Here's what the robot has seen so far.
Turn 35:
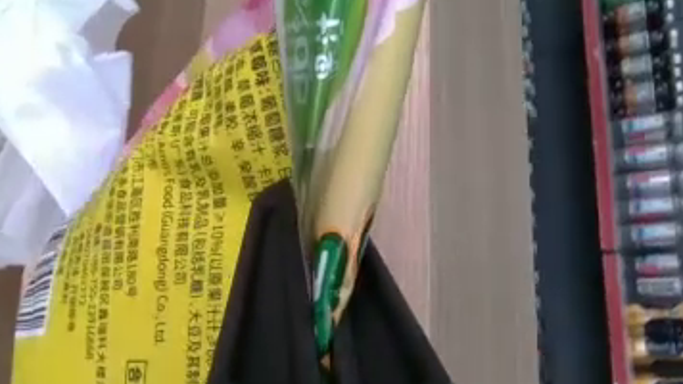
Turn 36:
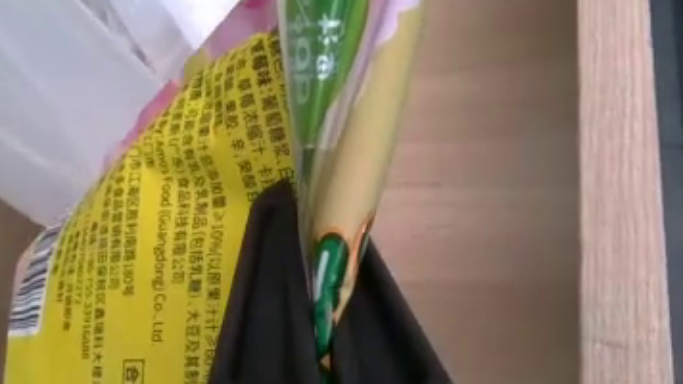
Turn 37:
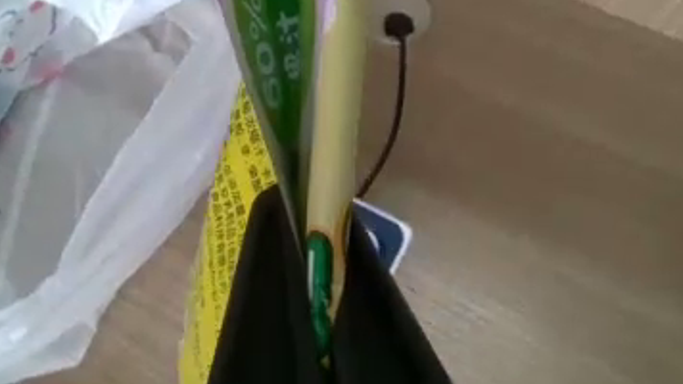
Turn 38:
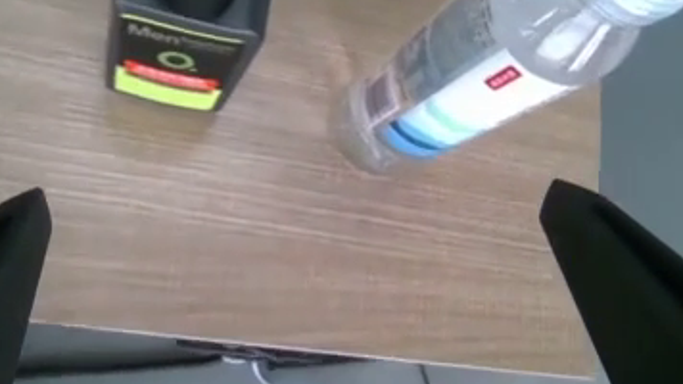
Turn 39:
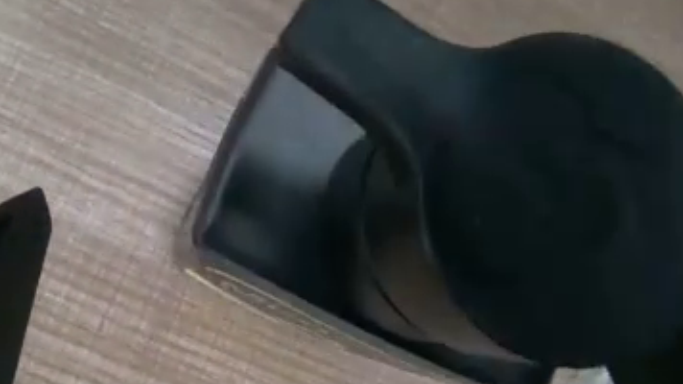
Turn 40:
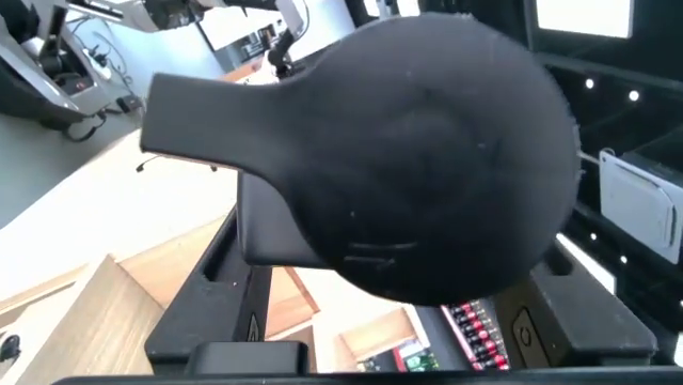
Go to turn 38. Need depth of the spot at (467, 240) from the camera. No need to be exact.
0.39 meters
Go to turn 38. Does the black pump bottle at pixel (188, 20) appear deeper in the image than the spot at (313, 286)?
No
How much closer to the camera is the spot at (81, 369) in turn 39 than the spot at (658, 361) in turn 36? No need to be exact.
0.04 meters
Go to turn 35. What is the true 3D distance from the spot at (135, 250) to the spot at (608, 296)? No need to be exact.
1.89 meters
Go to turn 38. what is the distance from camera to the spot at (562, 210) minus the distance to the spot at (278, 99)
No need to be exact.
-0.23 meters
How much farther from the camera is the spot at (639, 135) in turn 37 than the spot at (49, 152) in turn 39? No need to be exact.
0.35 meters
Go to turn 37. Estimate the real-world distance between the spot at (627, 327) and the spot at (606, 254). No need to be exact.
0.05 meters
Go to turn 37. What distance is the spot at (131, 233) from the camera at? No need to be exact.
0.41 meters
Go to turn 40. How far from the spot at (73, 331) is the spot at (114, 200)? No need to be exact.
0.41 meters
